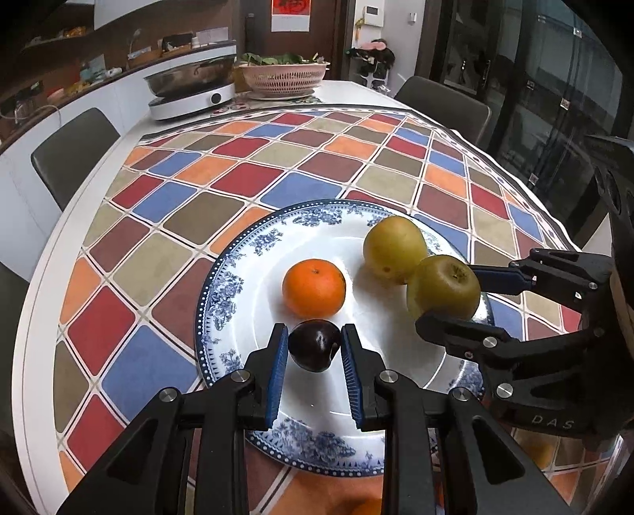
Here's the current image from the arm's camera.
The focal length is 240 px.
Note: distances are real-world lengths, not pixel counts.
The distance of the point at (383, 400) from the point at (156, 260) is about 21.1 centimetres.
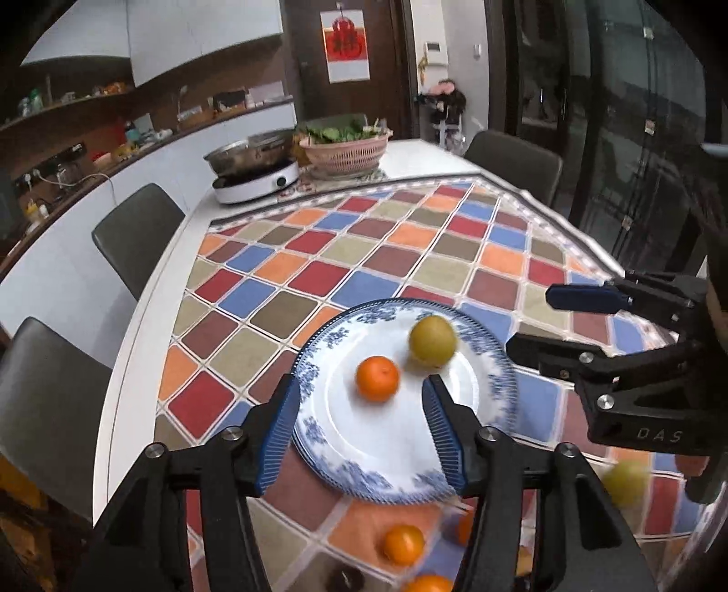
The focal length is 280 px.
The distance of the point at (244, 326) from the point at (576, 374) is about 33.8 centimetres.
